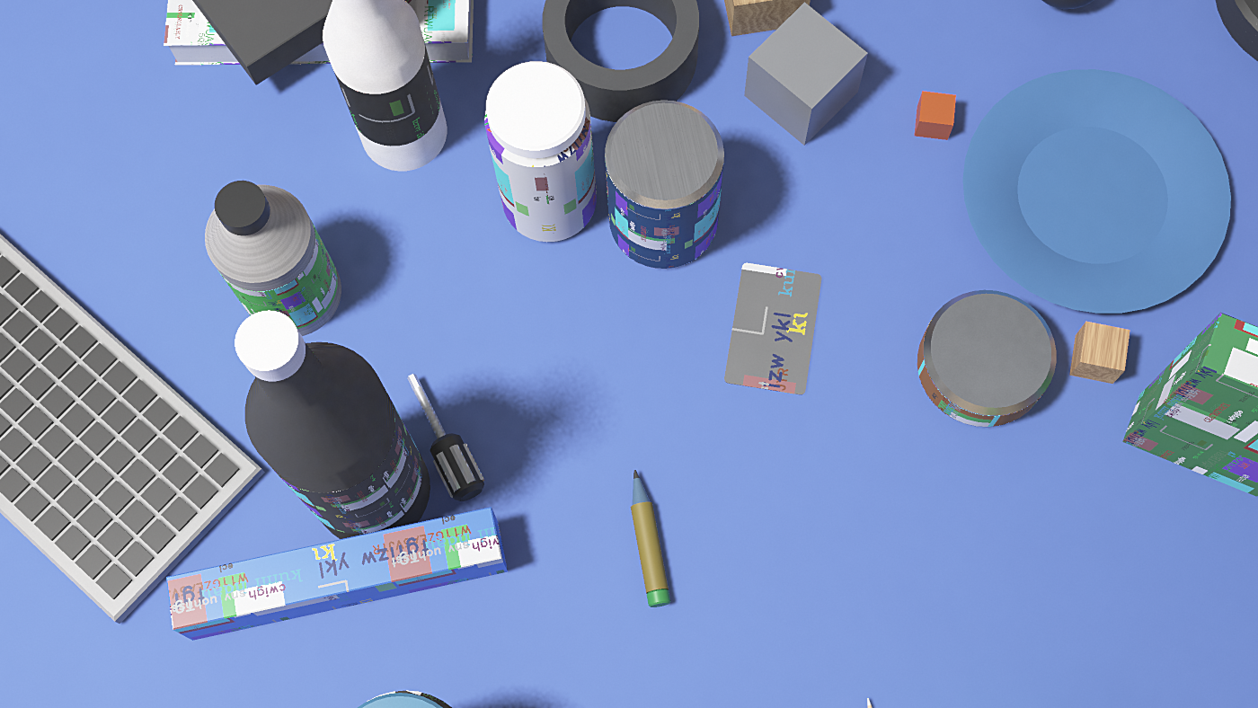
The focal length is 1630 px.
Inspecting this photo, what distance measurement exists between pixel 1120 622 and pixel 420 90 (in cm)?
55.5

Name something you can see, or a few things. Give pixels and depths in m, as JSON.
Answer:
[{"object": "block", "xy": [804, 73], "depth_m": 1.080}, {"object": "bottle", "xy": [330, 429], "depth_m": 0.843}]

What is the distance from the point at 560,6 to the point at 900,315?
312 mm

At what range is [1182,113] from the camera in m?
1.11

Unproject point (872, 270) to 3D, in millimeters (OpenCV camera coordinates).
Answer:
(164, -56, 1096)

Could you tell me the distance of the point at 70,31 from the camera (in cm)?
116.2

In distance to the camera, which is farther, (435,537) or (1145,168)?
(1145,168)

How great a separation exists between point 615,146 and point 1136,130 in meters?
0.38

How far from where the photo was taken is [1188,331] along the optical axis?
1079mm

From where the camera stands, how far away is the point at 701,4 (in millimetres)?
1161

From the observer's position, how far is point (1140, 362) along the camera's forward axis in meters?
1.07

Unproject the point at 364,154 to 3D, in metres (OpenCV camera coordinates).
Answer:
(-0.183, -0.138, 1.128)

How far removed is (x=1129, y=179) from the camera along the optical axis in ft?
3.64

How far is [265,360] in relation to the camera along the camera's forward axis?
0.77 m

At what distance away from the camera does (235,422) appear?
106.9 cm

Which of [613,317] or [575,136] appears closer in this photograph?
[575,136]

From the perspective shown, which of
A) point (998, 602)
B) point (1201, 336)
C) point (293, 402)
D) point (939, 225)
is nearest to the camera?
point (293, 402)

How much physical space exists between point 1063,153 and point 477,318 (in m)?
0.42
